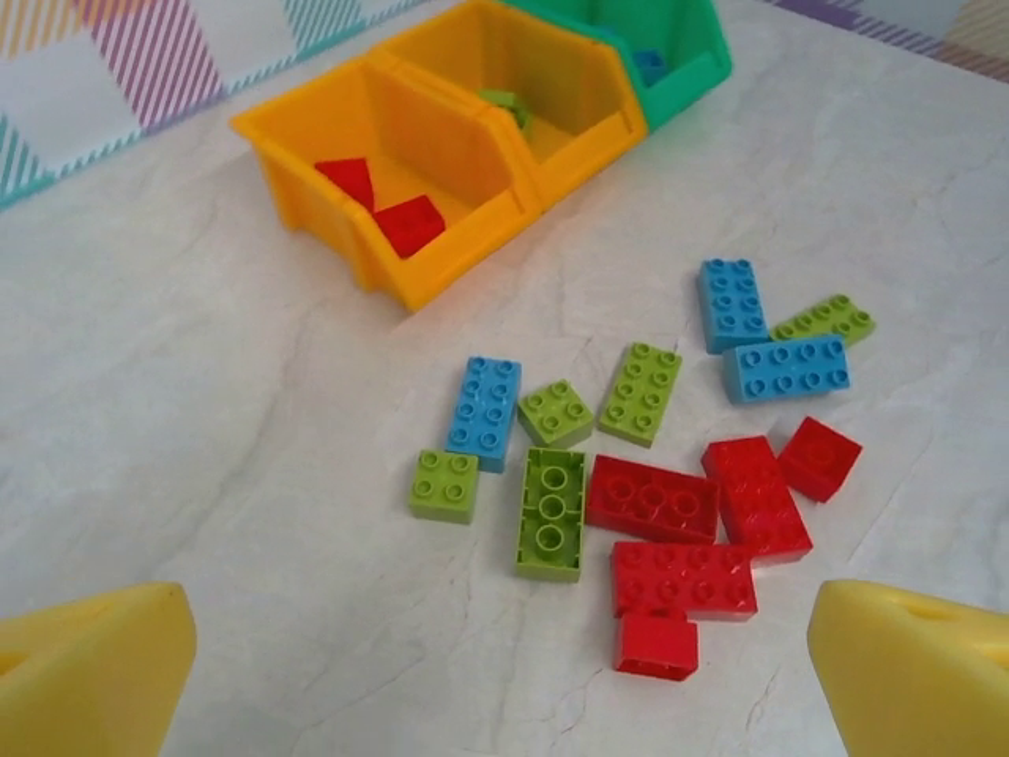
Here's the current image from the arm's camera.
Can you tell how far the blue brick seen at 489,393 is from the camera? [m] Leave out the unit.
0.352
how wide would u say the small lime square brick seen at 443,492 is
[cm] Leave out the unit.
3.2
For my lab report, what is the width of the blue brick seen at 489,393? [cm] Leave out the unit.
3.2
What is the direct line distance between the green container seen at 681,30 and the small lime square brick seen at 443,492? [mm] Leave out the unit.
447
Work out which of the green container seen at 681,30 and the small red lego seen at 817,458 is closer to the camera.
small red lego
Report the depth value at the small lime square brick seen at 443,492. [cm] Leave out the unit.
31.7
